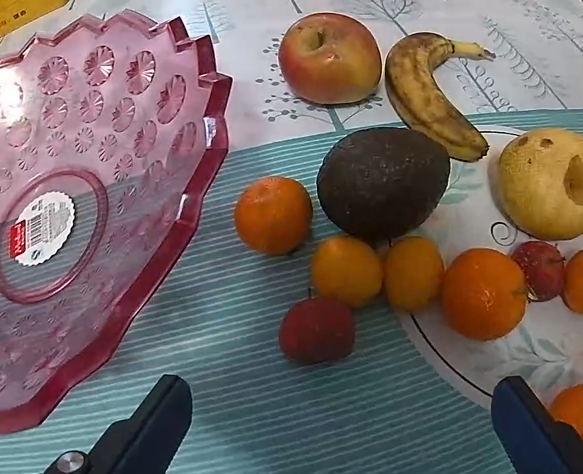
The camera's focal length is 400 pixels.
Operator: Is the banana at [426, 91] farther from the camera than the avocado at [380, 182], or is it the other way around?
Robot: The banana lies farther out.
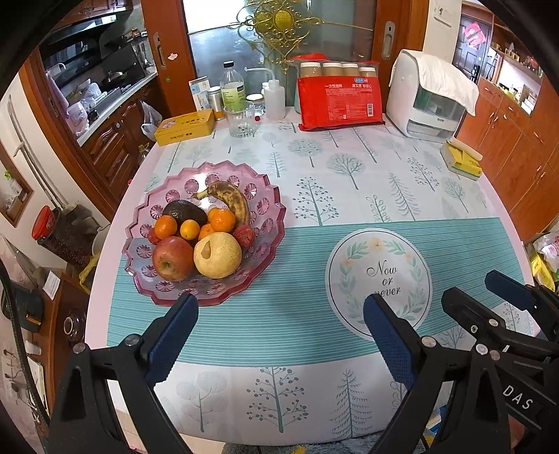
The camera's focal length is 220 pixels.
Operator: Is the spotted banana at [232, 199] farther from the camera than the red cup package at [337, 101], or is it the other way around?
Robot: The red cup package lies farther out.
